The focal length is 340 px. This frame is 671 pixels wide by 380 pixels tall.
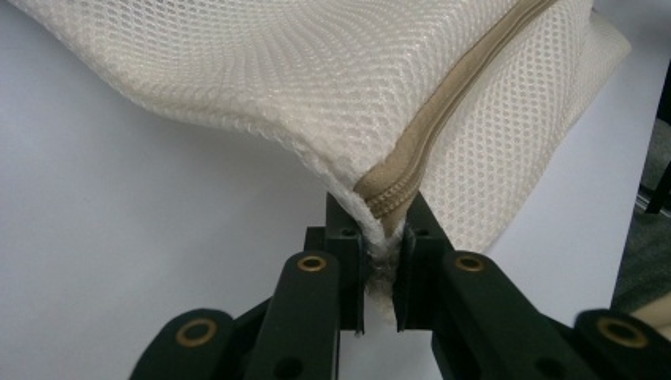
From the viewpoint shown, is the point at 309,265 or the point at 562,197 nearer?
the point at 309,265

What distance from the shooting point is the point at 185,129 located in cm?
14.2

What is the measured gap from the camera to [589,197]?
17.9 cm

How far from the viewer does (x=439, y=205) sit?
0.381 ft

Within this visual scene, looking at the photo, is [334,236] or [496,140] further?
[496,140]

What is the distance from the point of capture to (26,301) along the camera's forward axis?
99mm

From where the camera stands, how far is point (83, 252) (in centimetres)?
10.8

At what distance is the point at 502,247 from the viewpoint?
15.3 cm

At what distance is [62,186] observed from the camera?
0.383ft

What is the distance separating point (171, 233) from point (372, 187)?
0.07 metres

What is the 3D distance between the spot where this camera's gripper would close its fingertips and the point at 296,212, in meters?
0.03

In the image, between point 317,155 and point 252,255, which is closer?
point 317,155

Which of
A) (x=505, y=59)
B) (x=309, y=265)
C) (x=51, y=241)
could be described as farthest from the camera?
(x=505, y=59)

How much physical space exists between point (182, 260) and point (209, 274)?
0.033 feet

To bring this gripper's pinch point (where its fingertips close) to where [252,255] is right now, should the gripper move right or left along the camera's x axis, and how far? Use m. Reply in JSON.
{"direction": "left", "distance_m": 0.039}

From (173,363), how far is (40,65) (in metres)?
0.15

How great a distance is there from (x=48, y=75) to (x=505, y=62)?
0.20m

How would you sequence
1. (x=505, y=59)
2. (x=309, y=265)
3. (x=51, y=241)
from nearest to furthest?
(x=309, y=265) → (x=51, y=241) → (x=505, y=59)

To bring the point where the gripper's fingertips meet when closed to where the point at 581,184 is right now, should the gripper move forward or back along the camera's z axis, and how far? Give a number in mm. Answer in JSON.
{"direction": "forward", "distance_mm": 68}

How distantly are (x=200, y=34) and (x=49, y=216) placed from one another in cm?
8.6

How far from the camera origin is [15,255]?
104mm

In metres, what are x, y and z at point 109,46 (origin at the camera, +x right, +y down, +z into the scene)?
(-0.073, -0.047, 0.110)

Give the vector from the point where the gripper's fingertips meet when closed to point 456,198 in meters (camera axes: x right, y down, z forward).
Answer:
(0.033, -0.004, 0.006)

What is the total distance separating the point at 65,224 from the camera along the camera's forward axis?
111 mm

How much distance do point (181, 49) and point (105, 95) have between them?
0.04 metres

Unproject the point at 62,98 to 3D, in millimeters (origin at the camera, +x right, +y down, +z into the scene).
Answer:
(-108, -36, 135)

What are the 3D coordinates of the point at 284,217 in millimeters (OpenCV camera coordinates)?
(-19, 10, 129)
